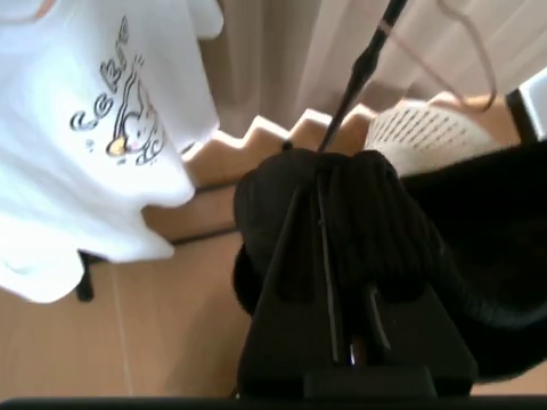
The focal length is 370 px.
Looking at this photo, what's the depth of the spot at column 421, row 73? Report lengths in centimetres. About 120 centimetres.
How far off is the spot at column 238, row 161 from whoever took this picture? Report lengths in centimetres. About 138 centimetres.
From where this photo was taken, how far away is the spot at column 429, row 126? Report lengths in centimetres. About 122 centimetres.
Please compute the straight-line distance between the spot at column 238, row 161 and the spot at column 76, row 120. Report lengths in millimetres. About 921 millimetres.
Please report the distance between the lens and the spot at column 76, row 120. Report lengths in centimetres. About 46 centimetres.
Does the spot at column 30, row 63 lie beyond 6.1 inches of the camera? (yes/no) Yes.
